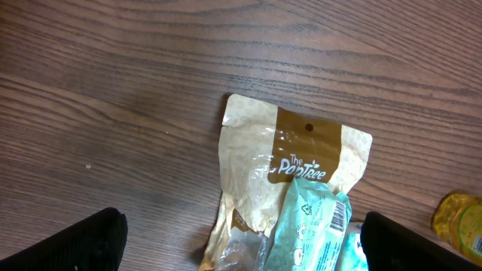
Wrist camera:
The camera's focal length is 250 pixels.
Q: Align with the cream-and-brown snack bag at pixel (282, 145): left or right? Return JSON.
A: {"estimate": "right"}
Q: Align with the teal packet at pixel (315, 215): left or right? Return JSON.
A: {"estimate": "right"}
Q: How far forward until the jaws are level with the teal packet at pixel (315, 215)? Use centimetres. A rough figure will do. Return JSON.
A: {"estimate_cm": 8}
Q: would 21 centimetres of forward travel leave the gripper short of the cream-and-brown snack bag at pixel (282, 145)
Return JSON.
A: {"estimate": false}
